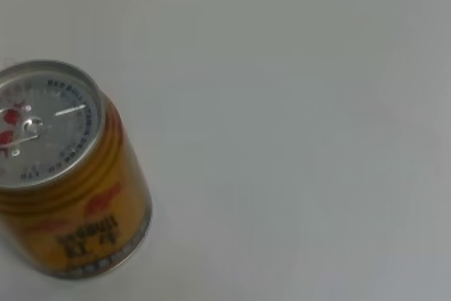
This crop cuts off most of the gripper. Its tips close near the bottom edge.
**Compute the depth of the gold can in camera coordinates.**
About 29.8 cm.

**If you want to line up with the gold can, is it a left or a right move?**
Left.

